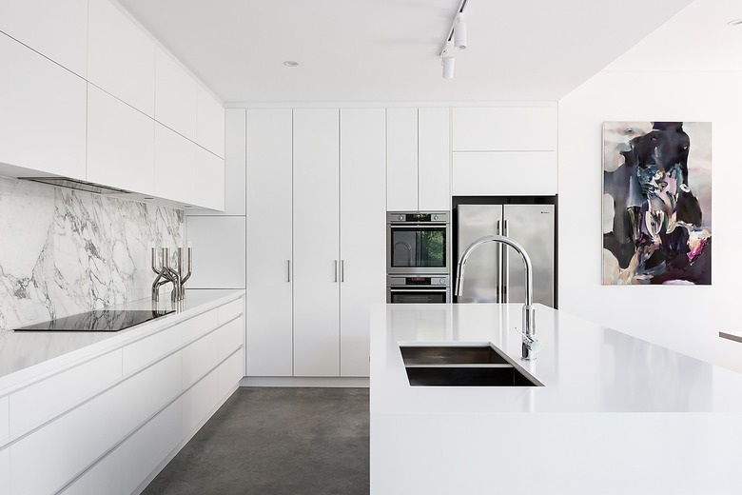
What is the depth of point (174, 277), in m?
3.61
